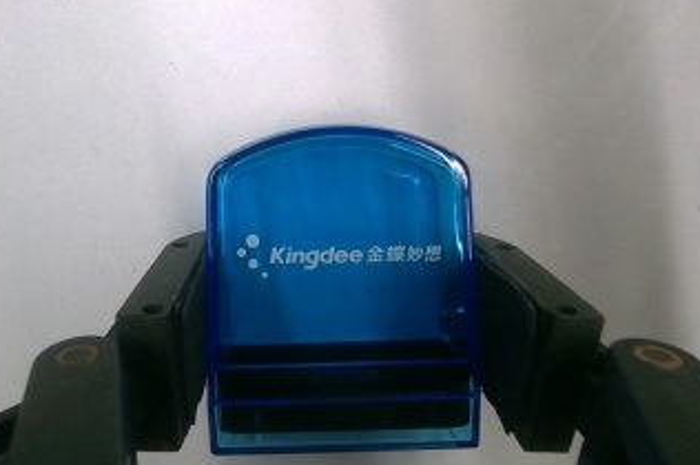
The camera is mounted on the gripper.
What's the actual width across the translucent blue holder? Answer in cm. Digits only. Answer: 4.5
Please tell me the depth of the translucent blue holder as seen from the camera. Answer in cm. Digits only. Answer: 8.2
